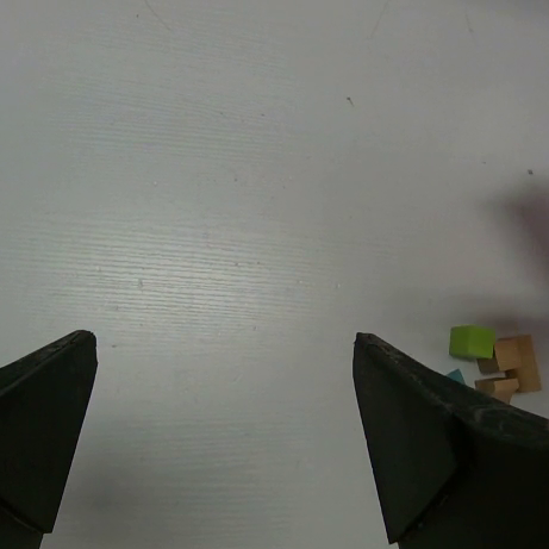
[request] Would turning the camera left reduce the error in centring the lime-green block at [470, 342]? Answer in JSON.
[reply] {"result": "no"}
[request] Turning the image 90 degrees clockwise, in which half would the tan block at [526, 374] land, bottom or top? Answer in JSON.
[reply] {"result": "bottom"}
